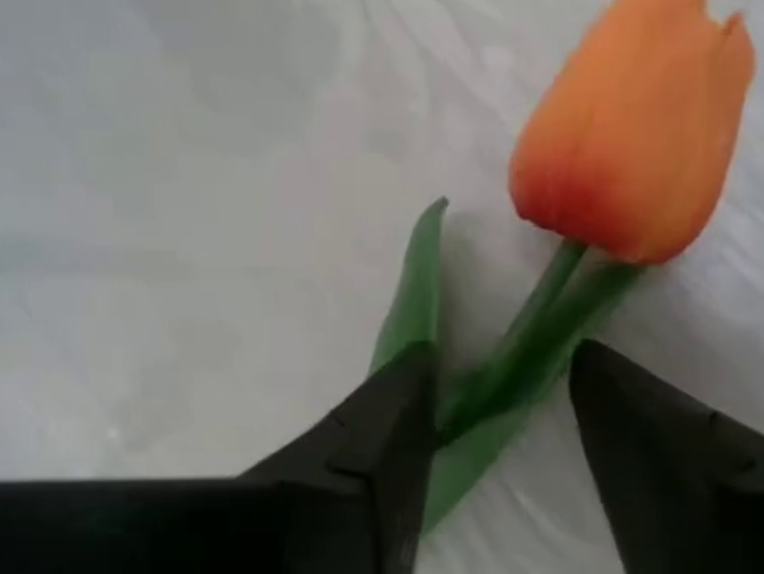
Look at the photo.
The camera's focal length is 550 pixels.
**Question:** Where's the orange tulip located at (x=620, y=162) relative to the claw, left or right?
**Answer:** right

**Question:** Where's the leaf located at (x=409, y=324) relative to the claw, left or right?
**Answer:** left

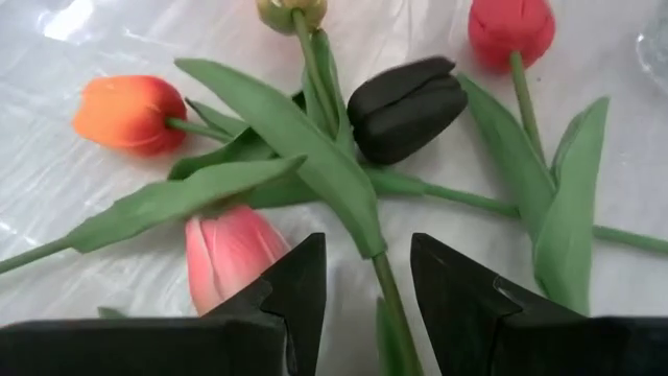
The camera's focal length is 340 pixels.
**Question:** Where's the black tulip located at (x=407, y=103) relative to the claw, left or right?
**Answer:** right

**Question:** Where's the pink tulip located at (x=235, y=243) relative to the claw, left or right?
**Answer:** left

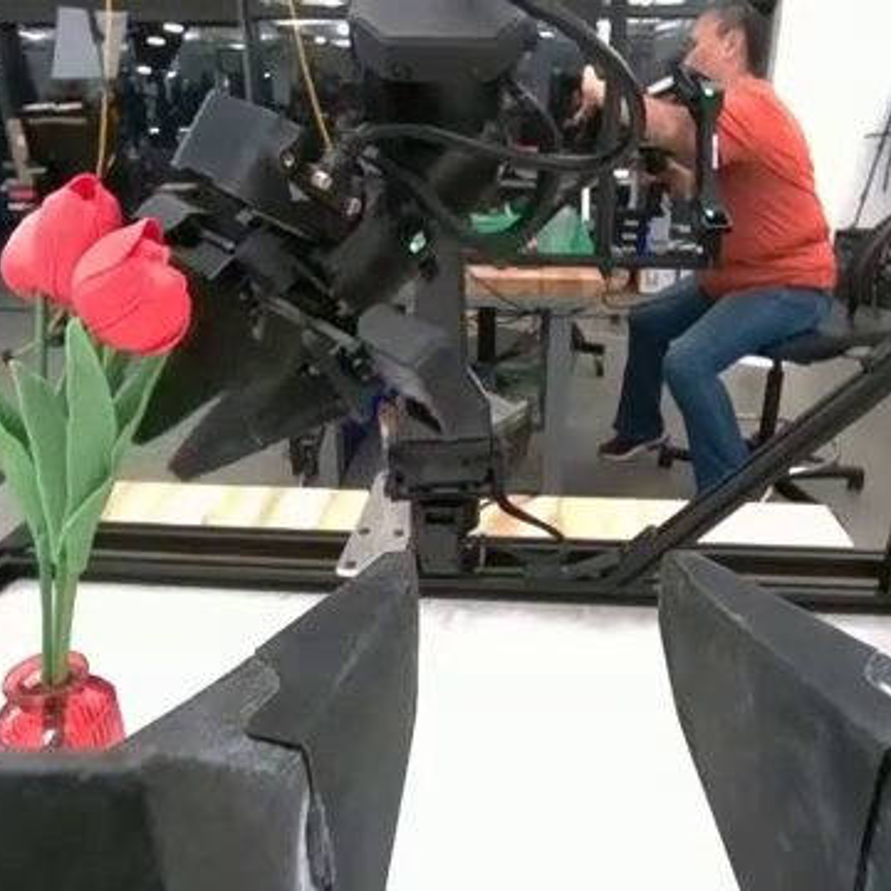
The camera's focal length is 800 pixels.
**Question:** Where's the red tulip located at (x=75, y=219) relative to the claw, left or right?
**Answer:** left

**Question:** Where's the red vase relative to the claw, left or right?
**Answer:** left

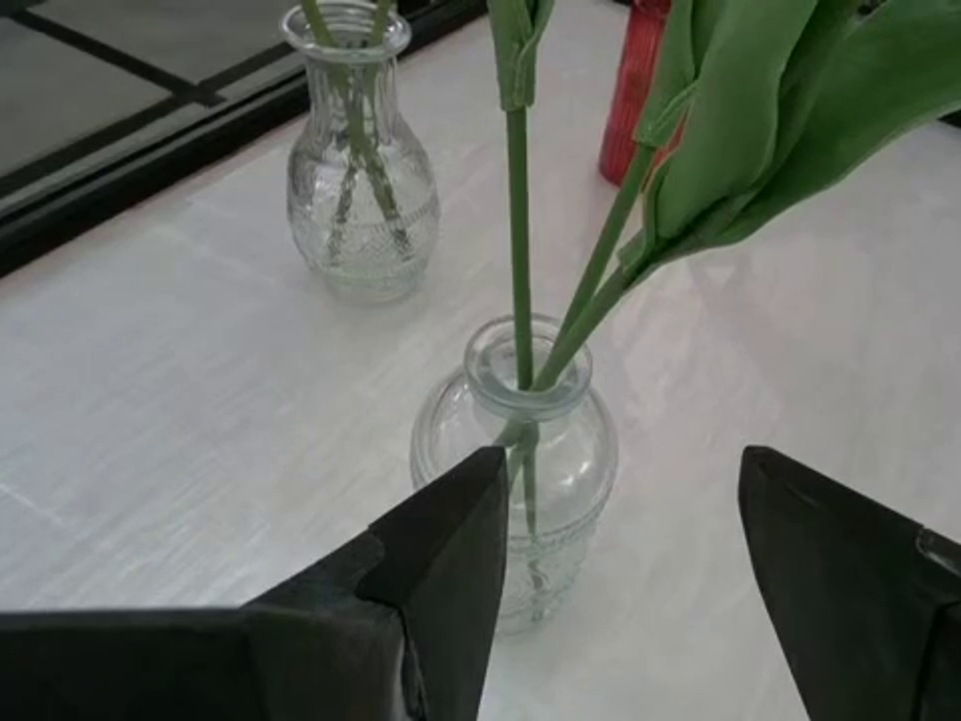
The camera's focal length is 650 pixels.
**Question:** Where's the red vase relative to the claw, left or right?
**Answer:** right

